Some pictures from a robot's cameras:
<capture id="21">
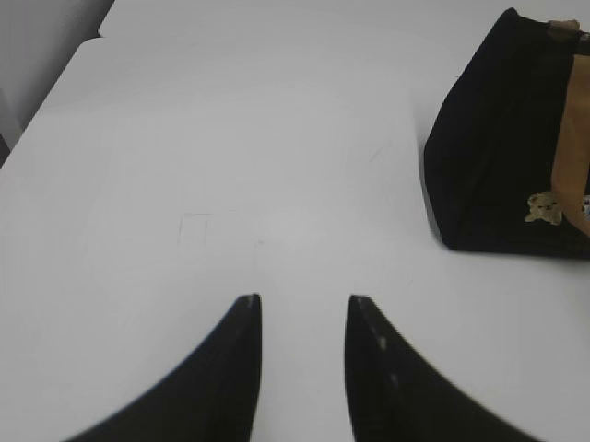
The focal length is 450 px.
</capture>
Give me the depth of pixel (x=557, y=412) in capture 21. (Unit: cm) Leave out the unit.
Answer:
30.9
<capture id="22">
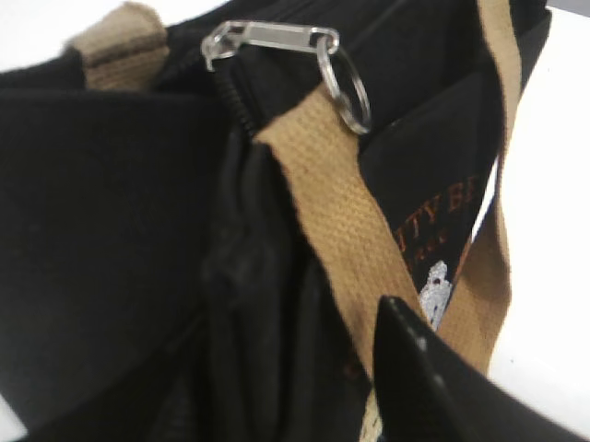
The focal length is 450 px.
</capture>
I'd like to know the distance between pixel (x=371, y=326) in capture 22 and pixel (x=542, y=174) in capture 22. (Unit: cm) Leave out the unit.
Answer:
27.1
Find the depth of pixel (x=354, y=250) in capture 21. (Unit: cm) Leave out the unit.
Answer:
39.2
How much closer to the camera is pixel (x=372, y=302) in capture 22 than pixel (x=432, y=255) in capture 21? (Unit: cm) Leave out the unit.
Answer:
27.3
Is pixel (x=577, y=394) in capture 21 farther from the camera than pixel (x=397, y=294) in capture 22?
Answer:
Yes
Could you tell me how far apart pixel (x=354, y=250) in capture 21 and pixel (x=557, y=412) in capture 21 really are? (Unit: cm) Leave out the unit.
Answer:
18.3
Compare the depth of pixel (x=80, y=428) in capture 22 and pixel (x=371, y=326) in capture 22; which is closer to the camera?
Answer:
pixel (x=80, y=428) in capture 22
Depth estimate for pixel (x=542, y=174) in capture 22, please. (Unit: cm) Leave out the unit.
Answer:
33.1
